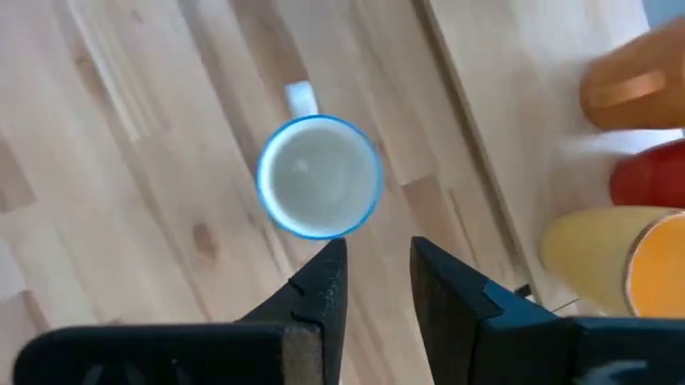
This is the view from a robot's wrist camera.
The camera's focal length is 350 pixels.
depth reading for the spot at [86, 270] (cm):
31.7
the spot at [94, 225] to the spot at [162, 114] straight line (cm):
11.9
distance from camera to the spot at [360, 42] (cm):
33.9
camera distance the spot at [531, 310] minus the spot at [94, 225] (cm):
-25.3
